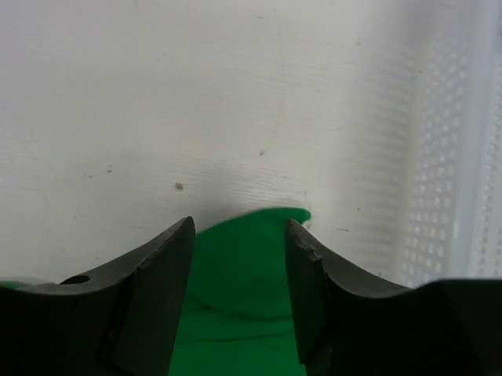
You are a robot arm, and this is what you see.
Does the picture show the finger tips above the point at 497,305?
Yes.
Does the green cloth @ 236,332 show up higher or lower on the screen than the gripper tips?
Lower.
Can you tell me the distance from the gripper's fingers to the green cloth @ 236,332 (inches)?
About 5.7 inches.
